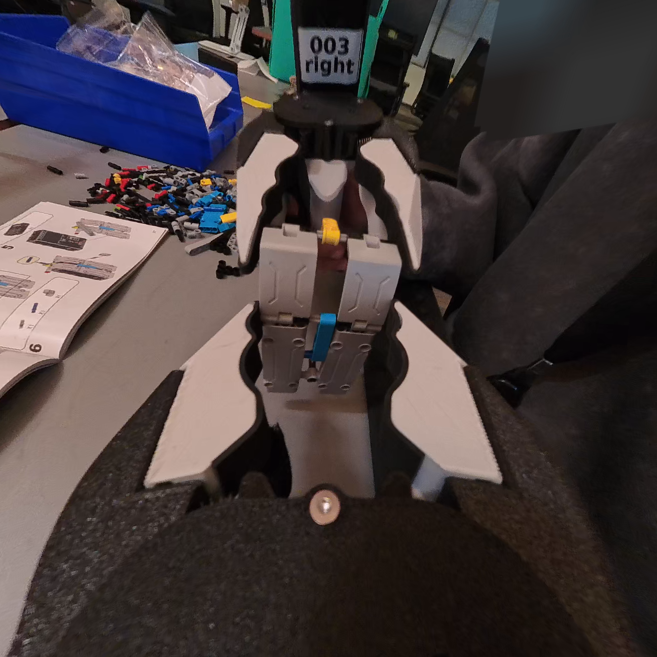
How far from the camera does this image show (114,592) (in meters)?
0.041

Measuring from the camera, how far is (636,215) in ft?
0.589

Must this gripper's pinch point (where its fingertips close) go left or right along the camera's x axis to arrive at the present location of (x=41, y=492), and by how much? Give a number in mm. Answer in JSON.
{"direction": "left", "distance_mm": 159}

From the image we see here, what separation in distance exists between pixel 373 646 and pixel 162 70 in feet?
1.964

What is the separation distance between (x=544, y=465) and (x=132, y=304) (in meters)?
0.296

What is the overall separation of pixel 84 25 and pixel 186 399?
0.627 metres

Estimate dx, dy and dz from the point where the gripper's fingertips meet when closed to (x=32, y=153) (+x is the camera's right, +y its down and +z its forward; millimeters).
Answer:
(-381, -211, 203)

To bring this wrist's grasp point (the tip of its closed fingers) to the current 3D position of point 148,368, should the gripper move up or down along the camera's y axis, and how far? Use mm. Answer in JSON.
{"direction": "down", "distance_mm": 45}

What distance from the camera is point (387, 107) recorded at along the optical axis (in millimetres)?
2778

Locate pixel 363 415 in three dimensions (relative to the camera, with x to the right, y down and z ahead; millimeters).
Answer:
(30, 74, 234)

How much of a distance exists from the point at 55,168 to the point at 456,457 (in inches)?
20.25

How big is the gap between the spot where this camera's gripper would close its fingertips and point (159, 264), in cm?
22.8

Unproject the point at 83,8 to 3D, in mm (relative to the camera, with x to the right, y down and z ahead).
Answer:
(-478, -625, 538)

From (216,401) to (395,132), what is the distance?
18.8cm

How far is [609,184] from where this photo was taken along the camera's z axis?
195 millimetres

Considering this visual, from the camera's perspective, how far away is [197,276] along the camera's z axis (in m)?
0.291

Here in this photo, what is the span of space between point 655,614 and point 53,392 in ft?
1.205

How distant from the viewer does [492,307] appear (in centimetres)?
26.2

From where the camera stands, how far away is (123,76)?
1.138 ft

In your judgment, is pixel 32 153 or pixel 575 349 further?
pixel 32 153

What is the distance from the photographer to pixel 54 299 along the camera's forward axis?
0.215m

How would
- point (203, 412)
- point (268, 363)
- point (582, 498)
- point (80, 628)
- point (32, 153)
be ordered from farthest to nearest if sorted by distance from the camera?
point (32, 153), point (582, 498), point (268, 363), point (203, 412), point (80, 628)

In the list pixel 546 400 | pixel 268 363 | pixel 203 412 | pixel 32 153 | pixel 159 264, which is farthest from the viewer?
pixel 32 153

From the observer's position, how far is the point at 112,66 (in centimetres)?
37.3

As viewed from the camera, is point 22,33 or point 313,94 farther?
point 22,33

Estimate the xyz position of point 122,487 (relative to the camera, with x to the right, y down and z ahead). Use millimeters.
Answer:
(-43, 33, 58)
